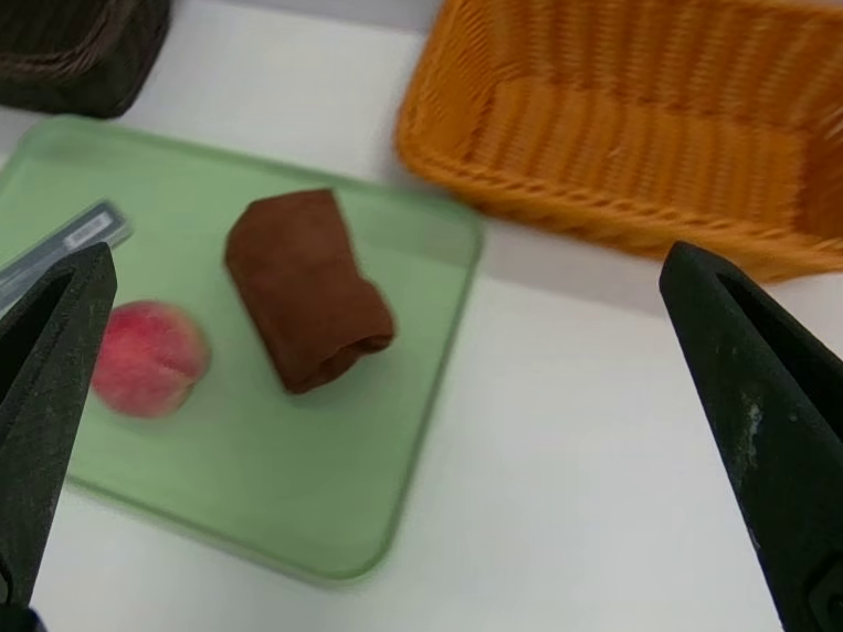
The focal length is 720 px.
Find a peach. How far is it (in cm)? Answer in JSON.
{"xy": [149, 357], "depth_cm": 41.0}
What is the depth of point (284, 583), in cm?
40.7
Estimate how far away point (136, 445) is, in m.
0.455
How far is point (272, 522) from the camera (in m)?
0.423
